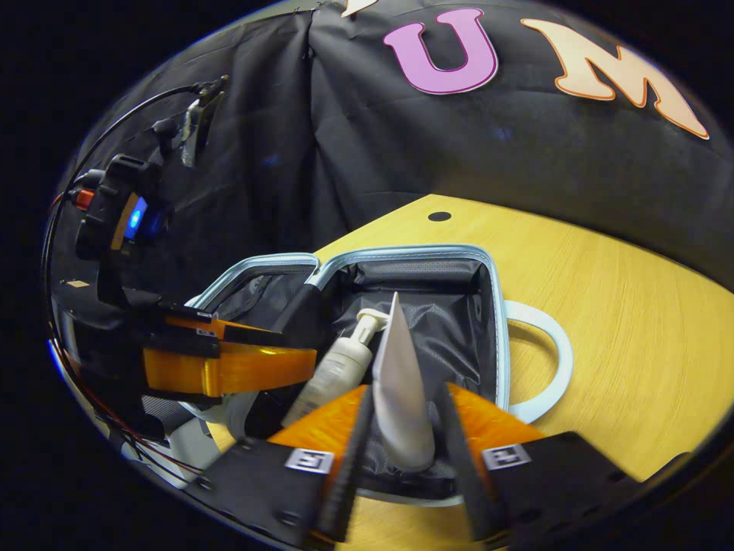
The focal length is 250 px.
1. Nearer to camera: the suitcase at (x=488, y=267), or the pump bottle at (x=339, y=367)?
Out of the suitcase at (x=488, y=267) and the pump bottle at (x=339, y=367), closest to the camera is the pump bottle.
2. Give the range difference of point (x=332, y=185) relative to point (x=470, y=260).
Depth-wise, point (x=332, y=185) exceeds point (x=470, y=260) by 61.8cm.
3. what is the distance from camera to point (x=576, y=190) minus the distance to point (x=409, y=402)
Along the depth axis, point (x=576, y=190) lies beyond point (x=409, y=402) by 24.1cm.
